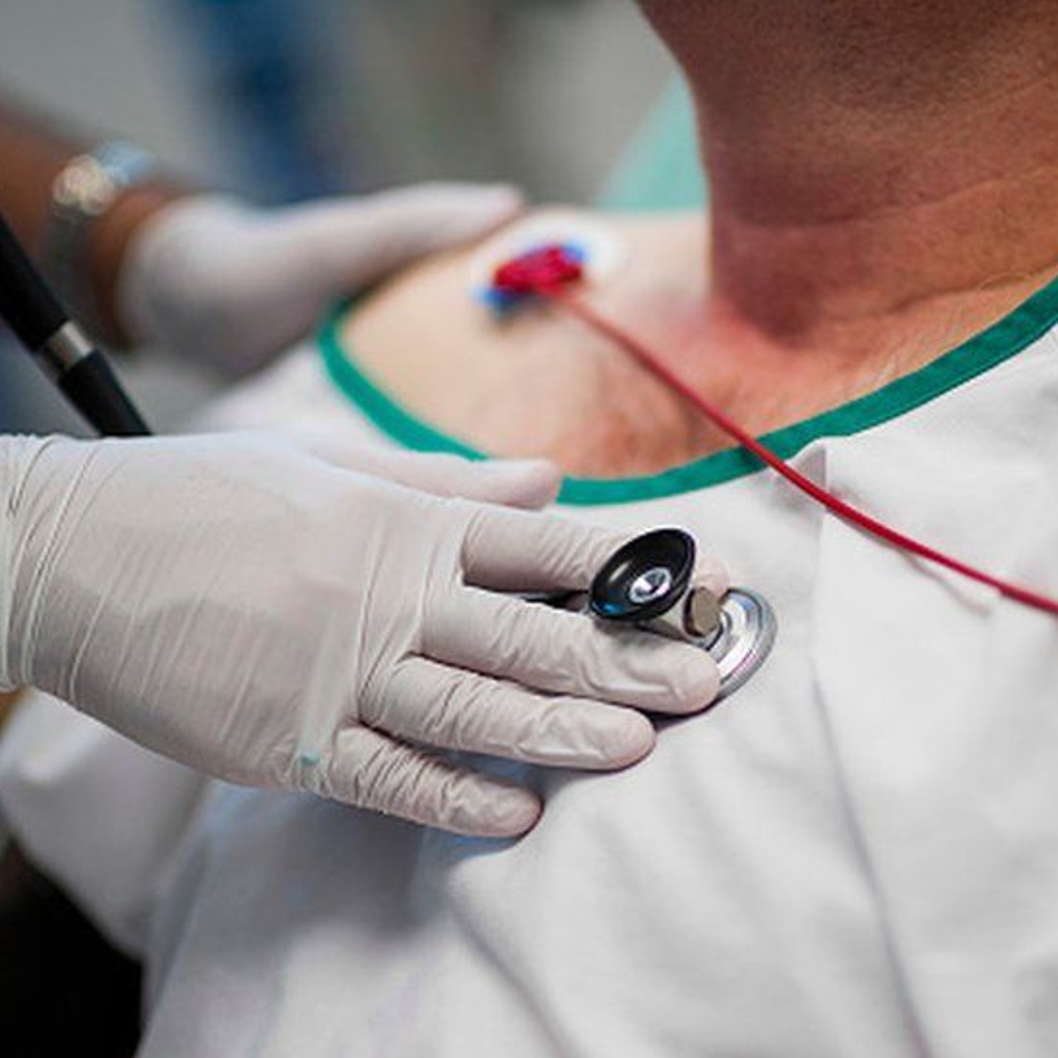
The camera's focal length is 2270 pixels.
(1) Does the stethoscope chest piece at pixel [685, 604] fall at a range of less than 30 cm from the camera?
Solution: Nope.
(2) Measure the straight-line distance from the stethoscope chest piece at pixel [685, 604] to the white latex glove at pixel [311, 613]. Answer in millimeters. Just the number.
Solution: 98
